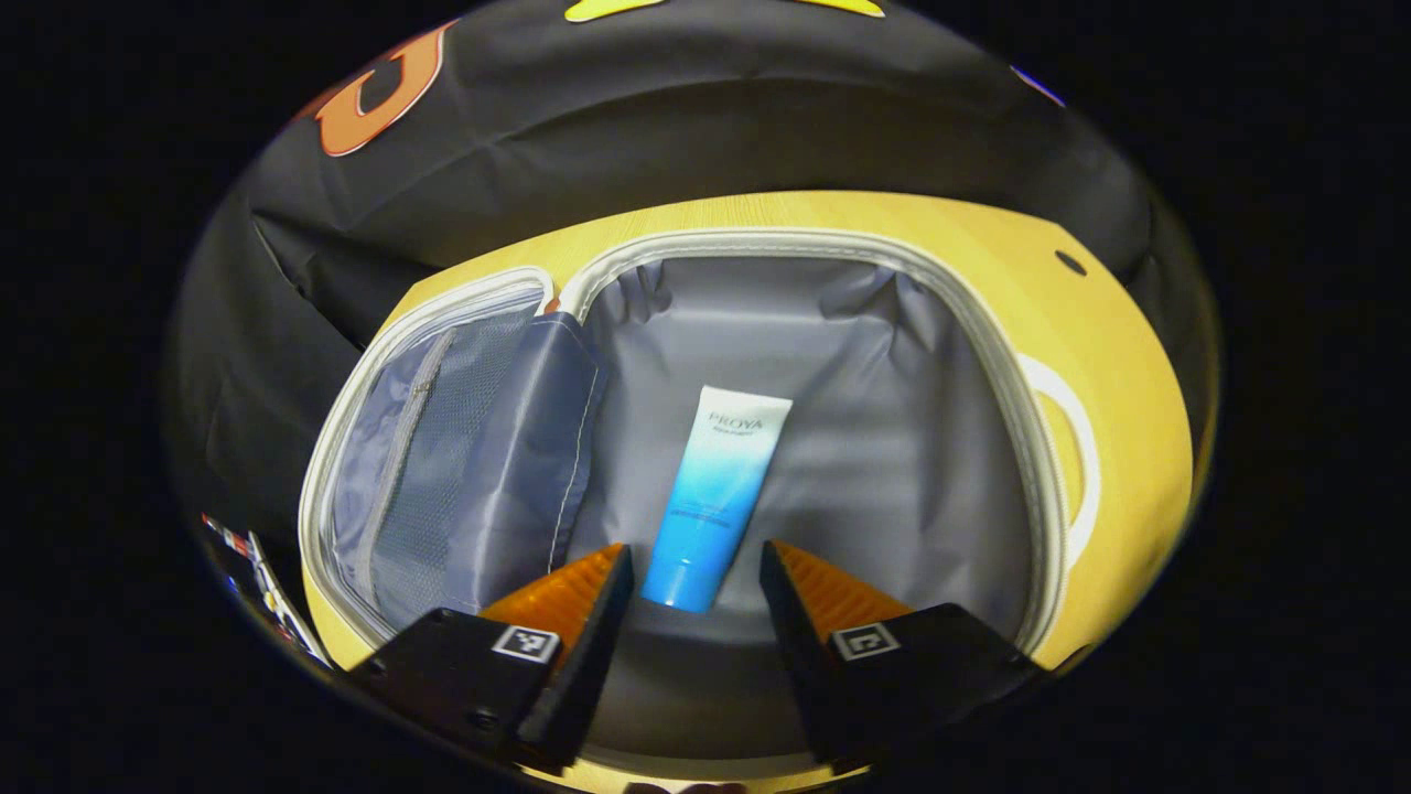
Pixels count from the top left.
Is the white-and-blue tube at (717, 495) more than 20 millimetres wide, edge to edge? Yes.
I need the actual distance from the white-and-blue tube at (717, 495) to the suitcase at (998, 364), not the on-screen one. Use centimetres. Approx. 14.7 centimetres.
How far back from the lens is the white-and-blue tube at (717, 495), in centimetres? Approx. 14.5 centimetres.
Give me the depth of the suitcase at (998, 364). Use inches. Approx. 4.7 inches.
